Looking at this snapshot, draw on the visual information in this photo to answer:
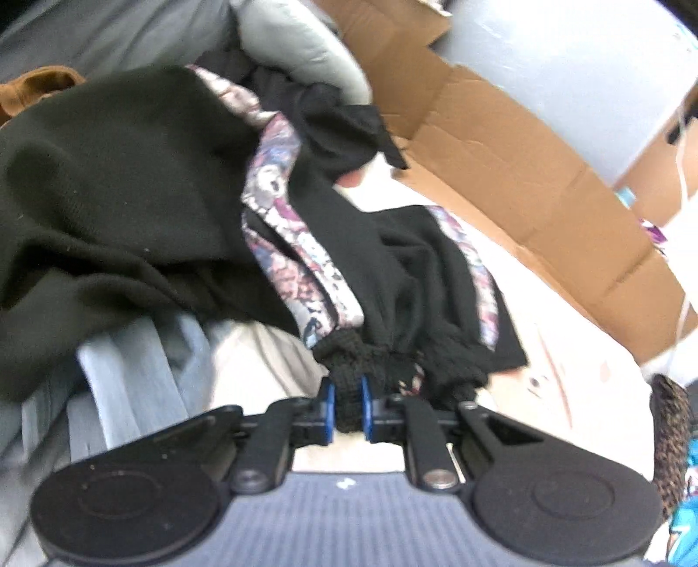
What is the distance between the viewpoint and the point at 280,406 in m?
0.097

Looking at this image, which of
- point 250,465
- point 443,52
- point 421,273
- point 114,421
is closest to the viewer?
point 250,465

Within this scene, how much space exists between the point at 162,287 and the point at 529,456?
0.201m

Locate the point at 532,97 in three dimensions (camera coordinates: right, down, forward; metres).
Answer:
(0.327, -0.368, 0.403)

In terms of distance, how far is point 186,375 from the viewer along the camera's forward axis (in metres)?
0.185

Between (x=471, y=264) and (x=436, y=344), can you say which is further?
(x=471, y=264)

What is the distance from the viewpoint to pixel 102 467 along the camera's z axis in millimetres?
51

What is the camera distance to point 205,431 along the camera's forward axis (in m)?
0.081

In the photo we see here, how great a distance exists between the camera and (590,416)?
1.196 feet

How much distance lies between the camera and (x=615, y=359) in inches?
18.36

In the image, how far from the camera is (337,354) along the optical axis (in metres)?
0.143

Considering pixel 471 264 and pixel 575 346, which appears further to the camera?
pixel 575 346

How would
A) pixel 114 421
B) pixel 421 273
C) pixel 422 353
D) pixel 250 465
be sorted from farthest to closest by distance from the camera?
1. pixel 421 273
2. pixel 422 353
3. pixel 114 421
4. pixel 250 465

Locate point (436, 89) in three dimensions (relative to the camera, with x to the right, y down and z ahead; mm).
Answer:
(163, -395, 468)

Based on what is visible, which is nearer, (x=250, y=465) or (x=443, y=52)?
(x=250, y=465)

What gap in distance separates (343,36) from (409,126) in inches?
8.88

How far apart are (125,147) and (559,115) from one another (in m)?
0.622

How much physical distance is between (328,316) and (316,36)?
1.136 ft

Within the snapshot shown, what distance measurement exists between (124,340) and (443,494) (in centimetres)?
18.1

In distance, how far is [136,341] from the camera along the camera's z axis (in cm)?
16.3

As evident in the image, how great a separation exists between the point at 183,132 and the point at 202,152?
0.081ft

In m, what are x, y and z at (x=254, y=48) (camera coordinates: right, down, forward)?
(-0.111, -0.314, 0.282)

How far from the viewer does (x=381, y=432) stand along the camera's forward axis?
0.319 feet
